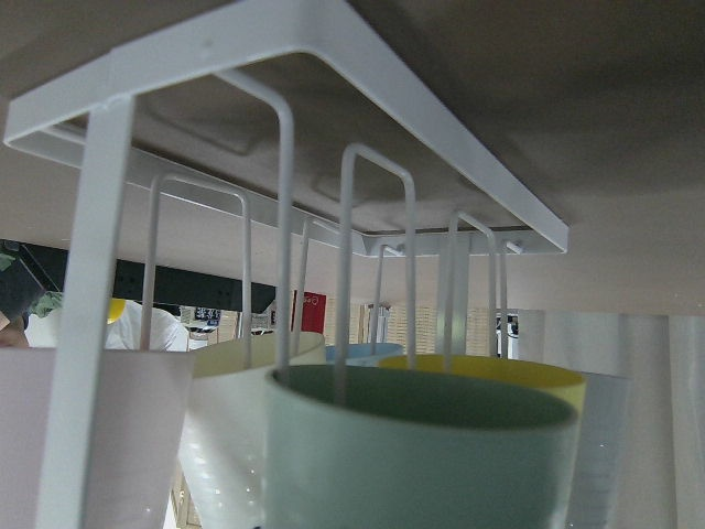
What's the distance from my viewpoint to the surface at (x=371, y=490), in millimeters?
~96 mm

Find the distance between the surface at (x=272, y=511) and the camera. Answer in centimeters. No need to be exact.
~11 cm

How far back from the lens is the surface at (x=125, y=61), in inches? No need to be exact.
~5 in

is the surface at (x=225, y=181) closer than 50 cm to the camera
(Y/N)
Y

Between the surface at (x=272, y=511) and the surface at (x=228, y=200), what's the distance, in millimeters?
~160 mm

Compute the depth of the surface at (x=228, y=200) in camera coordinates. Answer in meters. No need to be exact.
~0.24 m

